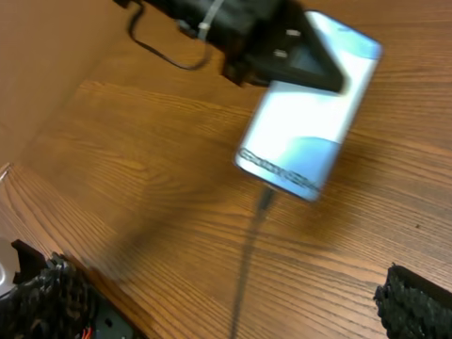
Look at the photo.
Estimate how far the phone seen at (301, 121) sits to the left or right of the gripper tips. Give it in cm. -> right: 5.4 centimetres
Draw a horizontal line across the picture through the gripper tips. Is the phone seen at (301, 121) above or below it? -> above
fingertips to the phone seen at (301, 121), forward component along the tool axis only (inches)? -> 7.1 inches
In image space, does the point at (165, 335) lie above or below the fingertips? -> below
